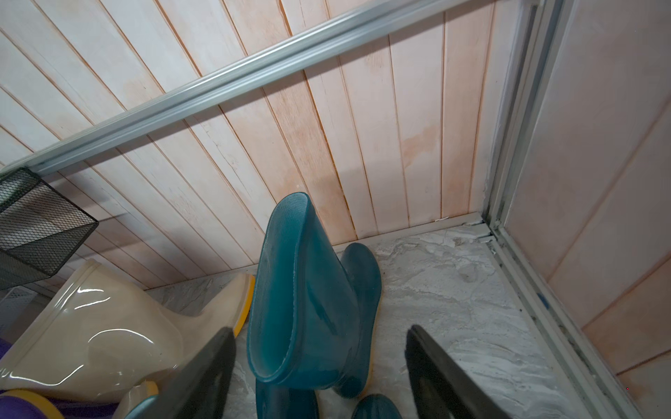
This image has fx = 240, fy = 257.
1. the spot at pixel (278,60) vs the spot at pixel (543,283), which is further away
The spot at pixel (543,283)
2. Depth reading at the spot at pixel (522,14)?
27.3 cm
3. Can you tell how far the spot at pixel (211,270) is from the camera?
65.3 cm
4. How much distance separates the camera from the spot at pixel (592,70)?
25.4 cm
